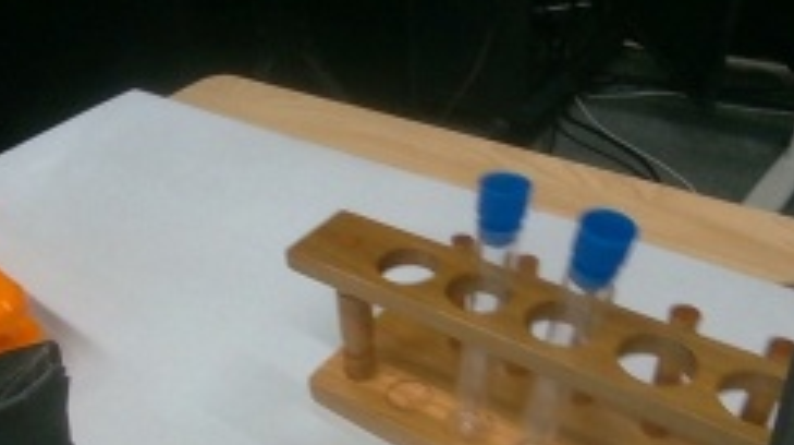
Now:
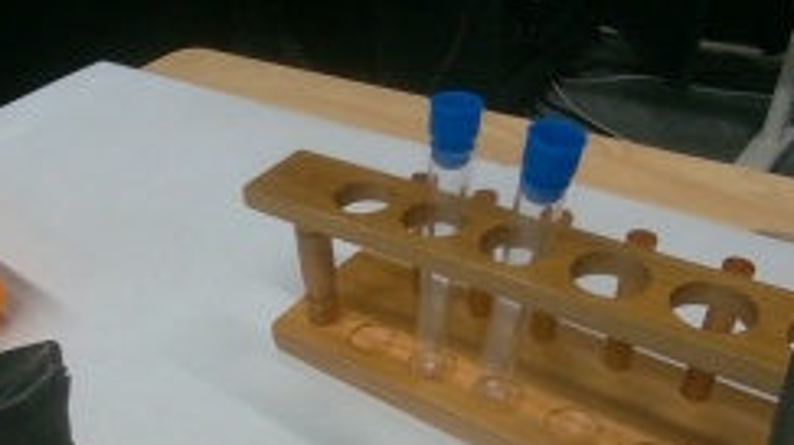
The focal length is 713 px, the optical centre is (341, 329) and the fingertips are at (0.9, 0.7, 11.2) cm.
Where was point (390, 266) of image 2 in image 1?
[425, 318]
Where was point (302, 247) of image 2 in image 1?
[342, 307]
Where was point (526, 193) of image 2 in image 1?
[574, 280]
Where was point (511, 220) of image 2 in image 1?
[556, 297]
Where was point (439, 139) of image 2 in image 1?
[487, 219]
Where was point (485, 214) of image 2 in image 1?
[529, 288]
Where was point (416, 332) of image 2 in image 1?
[454, 391]
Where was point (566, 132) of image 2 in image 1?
[618, 223]
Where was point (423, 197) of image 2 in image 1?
[467, 267]
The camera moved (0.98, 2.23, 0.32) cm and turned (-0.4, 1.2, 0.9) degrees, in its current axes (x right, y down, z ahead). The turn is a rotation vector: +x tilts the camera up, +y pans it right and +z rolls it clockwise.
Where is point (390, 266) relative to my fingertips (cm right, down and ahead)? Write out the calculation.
Match in image 1: (425, 318)
Lens distortion: small
Without the rotation = (425, 318) rotated by (0.4, -1.2, -0.9) degrees = (410, 312)
Parallax in y = 312 - 266 = 46 px
Pixels from centre = 312 - 329 = -17 px
Depth = (focal length * move down - pixels from centre * move ahead) / parallax = (713 * 2.23 - (-17) * 0.32) / 46 = (1589.99 - (-5.44)) / 46 = 1595.43 / 46 = 34.7 cm
Right of the camera = (x - centre x) * depth / focal length = (390 - 341) * 34.7 / 713 = 2.4 cm
Down from the camera = (y - centre y) * depth / focal length = (266 - 329) * 34.7 / 713 = -3.1 cm
From the fingertips = (right, down, depth) - fingertips = (2.4, -3.1, 34.7) - (0.9, 0.7, 11.2) = (1.5, -3.8, 23.5) cm
If I closed now, would that point be between the fingertips? no
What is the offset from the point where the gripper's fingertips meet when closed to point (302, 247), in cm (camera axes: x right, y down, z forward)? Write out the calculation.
Match in image 1: (342, 307)
Lens distortion: small
Without the rotation = (342, 307) rotated by (0.4, -1.2, -0.9) degrees = (327, 302)
Parallax in y = 302 - 247 = 55 px
Pixels from centre = 302 - 329 = -27 px
Depth = (focal length * move down - pixels from centre * move ahead) / parallax = (713 * 2.23 - (-27) * 0.32) / 55 = (1589.99 - (-8.64)) / 55 = 1598.63 / 55 = 29.1 cm
Right of the camera = (x - centre x) * depth / focal length = (302 - 341) * 29.1 / 713 = -1.6 cm
Down from the camera = (y - centre y) * depth / focal length = (247 - 329) * 29.1 / 713 = -3.3 cm
From the fingertips = (right, down, depth) - fingertips = (-1.6, -3.3, 29.1) - (0.9, 0.7, 11.2) = (-2.5, -4.0, 17.9) cm
If I closed now, would that point be between the fingertips? no
